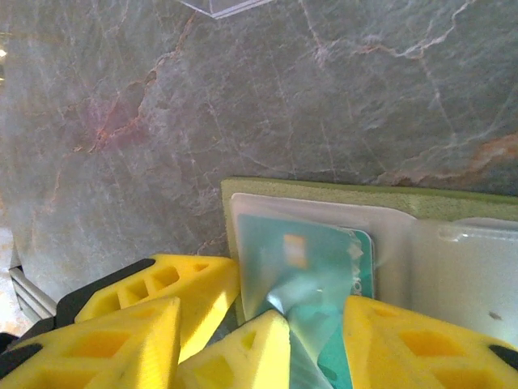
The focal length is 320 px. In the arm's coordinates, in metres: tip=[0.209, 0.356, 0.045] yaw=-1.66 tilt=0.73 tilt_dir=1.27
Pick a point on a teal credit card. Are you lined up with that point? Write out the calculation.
Teal credit card: at (301, 267)
Where the gripper would land, going straight down: (301, 281)
Gap right in the picture ≈ -0.001 m
Gap up in the picture ≈ 0.005 m
Picture right, in the arm's axes = (cos(yaw), sin(yaw)) = (cos(-1.66), sin(-1.66)) = (-0.089, -0.996)
Picture up, in the arm's axes = (-sin(yaw), cos(yaw)) = (0.996, -0.089)
Move = gap right × picture right + gap up × picture up = -0.001 × (-0.089, -0.996) + 0.005 × (0.996, -0.089) = (0.005, 0.001) m
Target = tip + move = (0.209, 0.356) + (0.005, 0.001) = (0.214, 0.357) m
Length of the move = √(0.005² + 0.001²) = 0.005 m
Lined up (within 0.02 m)? 0.005 < 0.02, so yes
